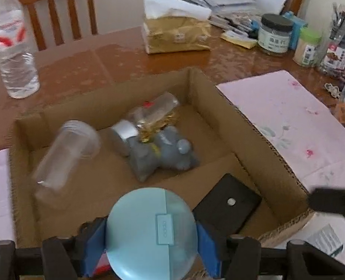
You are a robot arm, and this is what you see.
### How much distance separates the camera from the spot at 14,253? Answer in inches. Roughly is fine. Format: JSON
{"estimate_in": 3}

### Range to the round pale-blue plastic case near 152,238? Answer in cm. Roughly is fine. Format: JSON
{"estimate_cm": 13}

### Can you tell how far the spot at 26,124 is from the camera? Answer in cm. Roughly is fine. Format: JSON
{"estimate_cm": 30}

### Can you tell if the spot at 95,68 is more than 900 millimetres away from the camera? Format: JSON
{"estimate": false}

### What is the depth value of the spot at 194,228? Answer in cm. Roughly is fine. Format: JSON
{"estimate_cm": 14}

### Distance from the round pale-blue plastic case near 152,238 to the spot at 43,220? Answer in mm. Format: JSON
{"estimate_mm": 186}

